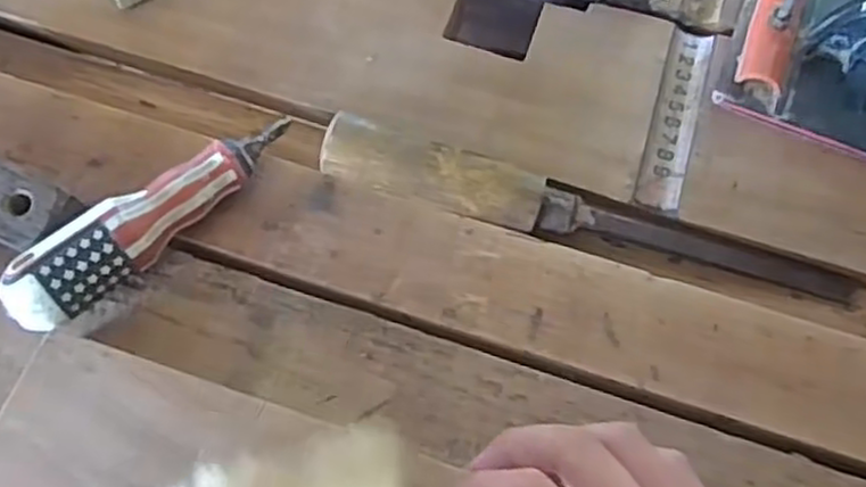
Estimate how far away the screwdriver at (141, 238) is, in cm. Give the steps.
Edges: (5, 311), (291, 121)
Actual size parallel to the image plane: about 15.6 cm
Size in the image = sqrt((291 - 5)^2 + (311 - 121)^2) = 343 px
Focal length: about 810 px
Depth = focal length * actual size / size in the image = 810 * 15.6 / 343 = 36.8 cm
